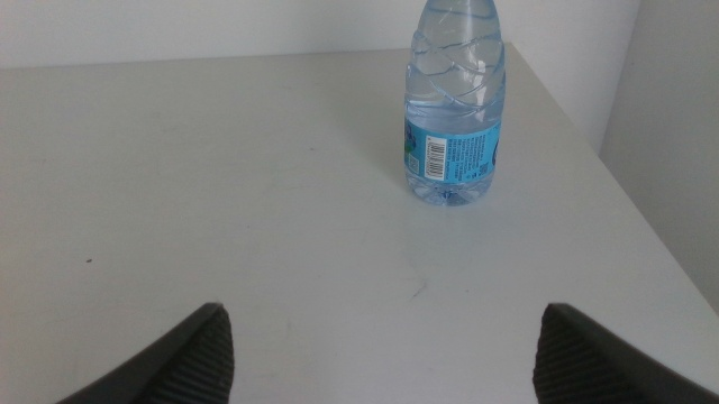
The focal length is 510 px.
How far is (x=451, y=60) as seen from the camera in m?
0.31

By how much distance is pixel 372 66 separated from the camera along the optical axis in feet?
1.90

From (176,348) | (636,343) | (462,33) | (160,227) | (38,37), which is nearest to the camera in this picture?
(176,348)

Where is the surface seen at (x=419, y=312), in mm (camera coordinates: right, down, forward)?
(35, 65, 296)

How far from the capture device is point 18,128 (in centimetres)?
47.8

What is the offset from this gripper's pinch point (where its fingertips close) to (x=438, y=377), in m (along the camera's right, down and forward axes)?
(0.034, 0.059, 0.143)

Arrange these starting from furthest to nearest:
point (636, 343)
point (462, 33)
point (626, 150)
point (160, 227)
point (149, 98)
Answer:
point (626, 150) → point (149, 98) → point (160, 227) → point (462, 33) → point (636, 343)

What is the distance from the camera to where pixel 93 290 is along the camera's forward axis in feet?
1.03

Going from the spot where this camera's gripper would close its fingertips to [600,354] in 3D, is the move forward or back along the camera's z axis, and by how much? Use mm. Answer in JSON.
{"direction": "back", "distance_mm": 27}

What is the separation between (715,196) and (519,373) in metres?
0.35

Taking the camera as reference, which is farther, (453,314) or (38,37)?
(38,37)

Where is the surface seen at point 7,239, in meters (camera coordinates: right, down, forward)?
(-0.244, 0.026, 0.353)

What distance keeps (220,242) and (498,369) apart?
19.5 cm

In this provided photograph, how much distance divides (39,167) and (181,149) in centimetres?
11.4

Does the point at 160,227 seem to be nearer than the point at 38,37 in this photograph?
Yes

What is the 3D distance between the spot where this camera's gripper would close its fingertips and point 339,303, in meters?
0.19

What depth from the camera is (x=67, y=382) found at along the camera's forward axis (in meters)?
0.26

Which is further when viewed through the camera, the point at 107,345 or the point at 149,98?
the point at 149,98

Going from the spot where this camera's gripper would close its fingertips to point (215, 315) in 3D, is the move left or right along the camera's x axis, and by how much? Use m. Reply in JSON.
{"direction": "left", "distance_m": 0.036}

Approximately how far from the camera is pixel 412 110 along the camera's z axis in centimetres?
33.4

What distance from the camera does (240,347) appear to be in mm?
279

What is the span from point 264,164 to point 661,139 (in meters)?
0.44

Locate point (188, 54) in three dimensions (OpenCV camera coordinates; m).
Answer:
(-0.205, -0.176, 0.610)

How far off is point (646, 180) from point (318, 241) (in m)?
0.44

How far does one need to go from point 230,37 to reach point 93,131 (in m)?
0.20

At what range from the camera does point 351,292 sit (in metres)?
0.31

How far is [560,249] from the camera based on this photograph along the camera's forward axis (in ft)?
1.10
